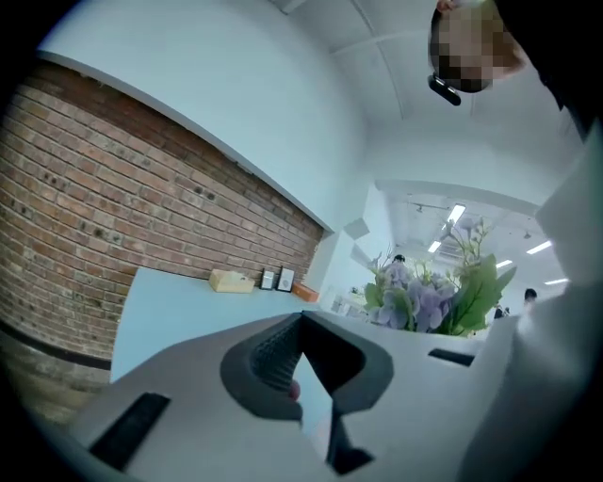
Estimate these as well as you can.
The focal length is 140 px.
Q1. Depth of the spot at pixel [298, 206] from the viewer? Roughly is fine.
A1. 106 centimetres from the camera.

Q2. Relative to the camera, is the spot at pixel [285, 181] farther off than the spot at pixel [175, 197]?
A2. Yes.

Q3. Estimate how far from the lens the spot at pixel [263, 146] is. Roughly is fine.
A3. 67 centimetres, roughly.

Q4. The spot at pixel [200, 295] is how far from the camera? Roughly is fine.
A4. Maybe 55 centimetres.

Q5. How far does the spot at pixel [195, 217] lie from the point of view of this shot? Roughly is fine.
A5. Around 63 centimetres.

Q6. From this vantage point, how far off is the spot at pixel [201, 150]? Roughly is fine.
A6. Somewhere near 56 centimetres.

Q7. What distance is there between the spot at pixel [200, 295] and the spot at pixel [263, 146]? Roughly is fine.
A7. The distance is about 81 centimetres.

